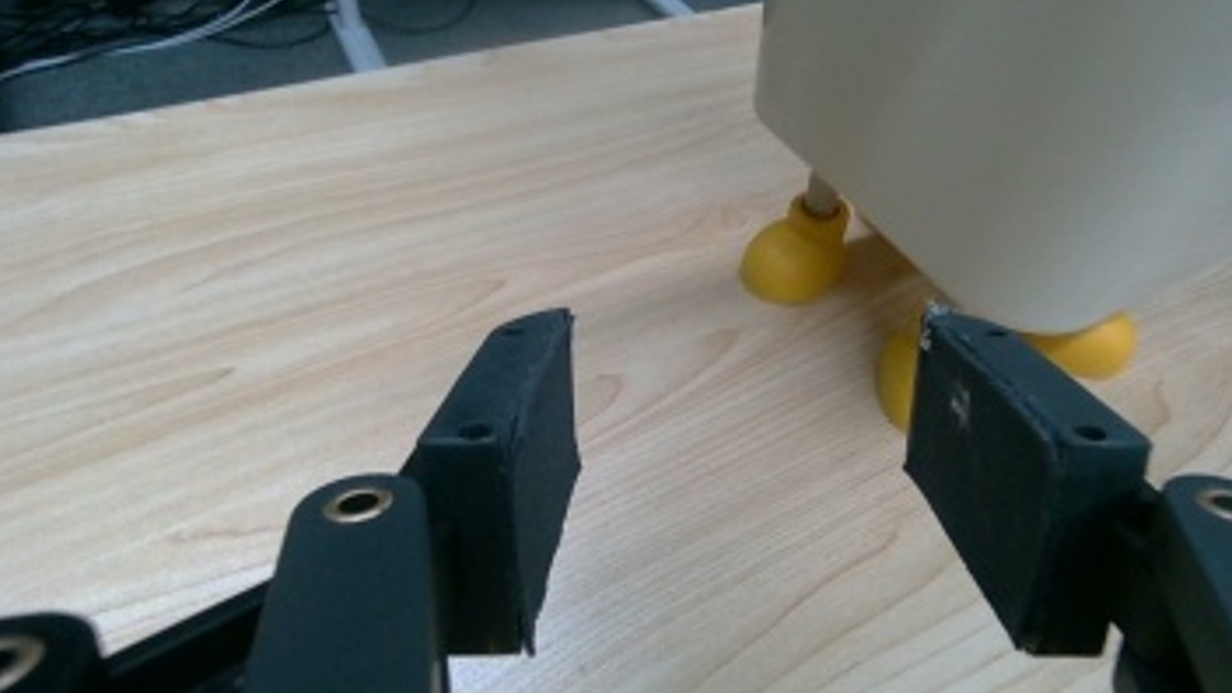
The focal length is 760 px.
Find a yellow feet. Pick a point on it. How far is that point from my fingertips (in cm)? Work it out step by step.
Where the fingertips would meet: at (735, 381), depth ~ 11.4 cm
Yellow feet: at (796, 250), depth ~ 29.6 cm
Forward = object depth - fingertip depth = 29.6 - 11.4 = 18.2 cm
Right of the fingertips ~ 3.9 cm
Down from the fingertips ~ -3.9 cm
Distance = sqrt(forward**2 + right**2 + down**2) = sqrt(18.2**2 + 3.9**2 + (-3.9)**2) = 19.0 cm
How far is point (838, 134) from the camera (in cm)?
22.2
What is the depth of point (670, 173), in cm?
35.3
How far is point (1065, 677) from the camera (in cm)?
20.9
